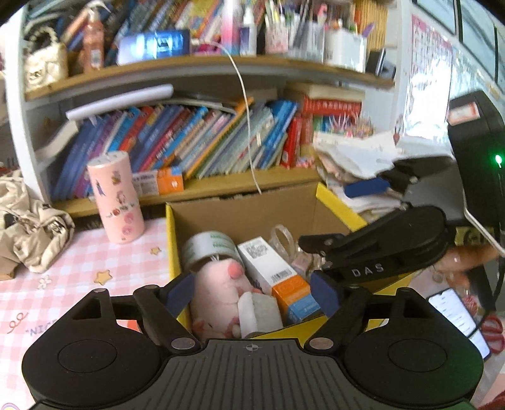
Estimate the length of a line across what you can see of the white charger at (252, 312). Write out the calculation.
Physical size ~ 4.4 cm
Opposite edges: (238, 316), (278, 307)
Apparent size = sqrt((278 - 238)**2 + (316 - 307)**2) = 41 px
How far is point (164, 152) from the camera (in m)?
0.503
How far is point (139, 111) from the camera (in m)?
0.439
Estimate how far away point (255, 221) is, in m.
0.360
